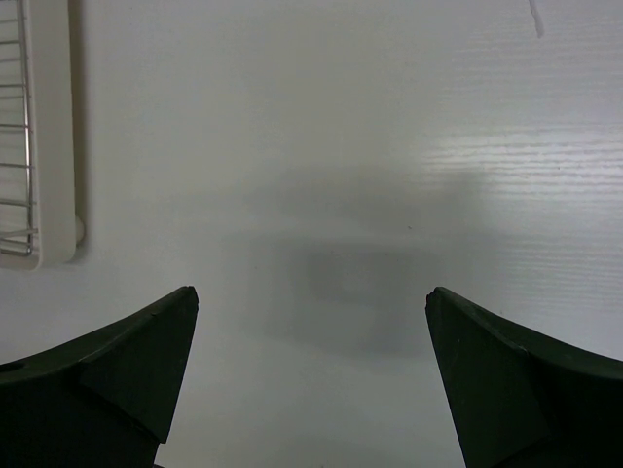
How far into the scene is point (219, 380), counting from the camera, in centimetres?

30.7 centimetres

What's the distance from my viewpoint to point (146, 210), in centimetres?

31.4 centimetres

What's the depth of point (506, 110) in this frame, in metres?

0.214 metres

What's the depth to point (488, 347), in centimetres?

9.8 centimetres

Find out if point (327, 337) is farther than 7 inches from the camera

yes

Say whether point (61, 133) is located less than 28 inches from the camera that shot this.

yes

